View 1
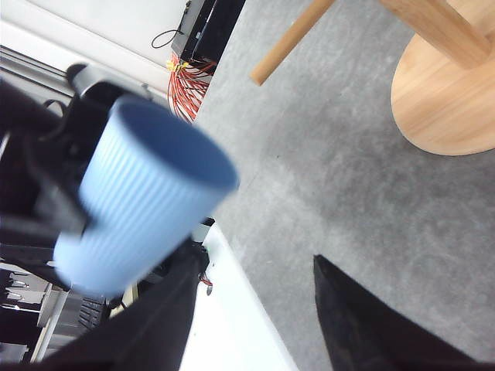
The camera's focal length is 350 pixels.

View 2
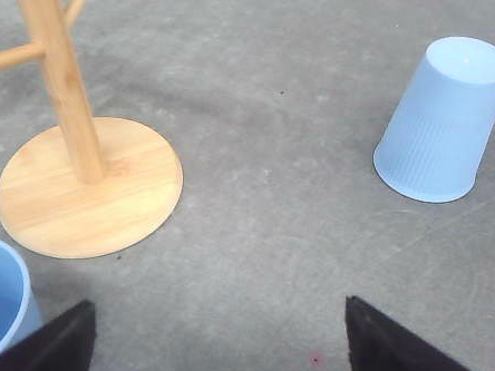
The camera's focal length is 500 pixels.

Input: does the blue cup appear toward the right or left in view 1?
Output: left
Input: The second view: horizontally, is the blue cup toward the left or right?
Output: right
